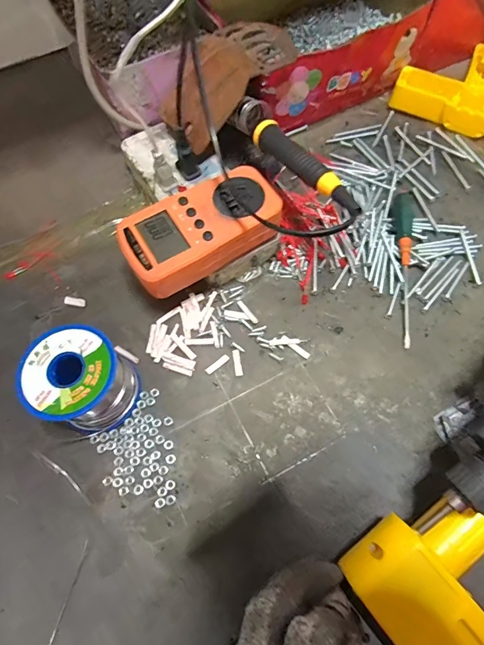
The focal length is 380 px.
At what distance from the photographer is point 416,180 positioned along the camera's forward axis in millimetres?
390

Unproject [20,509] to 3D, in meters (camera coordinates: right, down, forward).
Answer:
(-0.162, 0.137, 0.278)

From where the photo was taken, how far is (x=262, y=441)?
293 millimetres

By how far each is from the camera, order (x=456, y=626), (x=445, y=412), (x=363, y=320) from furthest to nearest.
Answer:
(x=363, y=320)
(x=445, y=412)
(x=456, y=626)

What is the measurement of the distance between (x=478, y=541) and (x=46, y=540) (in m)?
0.279

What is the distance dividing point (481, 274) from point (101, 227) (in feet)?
1.192

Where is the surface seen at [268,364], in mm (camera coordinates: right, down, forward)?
(22, 35, 318)

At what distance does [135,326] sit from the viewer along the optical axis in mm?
334

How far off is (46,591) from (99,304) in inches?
8.47

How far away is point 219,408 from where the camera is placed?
304 mm

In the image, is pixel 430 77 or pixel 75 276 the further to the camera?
pixel 430 77

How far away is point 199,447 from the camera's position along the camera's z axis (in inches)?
11.49

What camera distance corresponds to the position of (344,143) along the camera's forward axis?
1.372ft

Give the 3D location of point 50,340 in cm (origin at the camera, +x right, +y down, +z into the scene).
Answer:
(-13.4, 1.2, 26.5)

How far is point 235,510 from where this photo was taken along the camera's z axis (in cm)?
27.6

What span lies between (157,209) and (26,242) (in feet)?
0.540

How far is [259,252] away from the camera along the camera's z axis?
0.338m

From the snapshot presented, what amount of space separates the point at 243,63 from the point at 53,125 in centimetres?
24.6

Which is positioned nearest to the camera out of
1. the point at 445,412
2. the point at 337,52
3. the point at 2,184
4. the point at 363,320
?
the point at 445,412

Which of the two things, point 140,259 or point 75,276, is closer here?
point 140,259

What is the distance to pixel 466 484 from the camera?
0.210 metres

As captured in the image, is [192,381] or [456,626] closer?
[456,626]

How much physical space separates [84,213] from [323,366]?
0.286 metres
